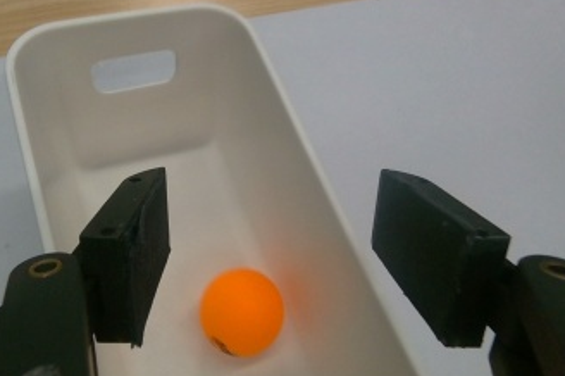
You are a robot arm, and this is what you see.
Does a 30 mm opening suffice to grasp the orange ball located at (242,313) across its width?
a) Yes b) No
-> b) No
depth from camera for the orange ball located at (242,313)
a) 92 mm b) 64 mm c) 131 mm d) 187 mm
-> d) 187 mm
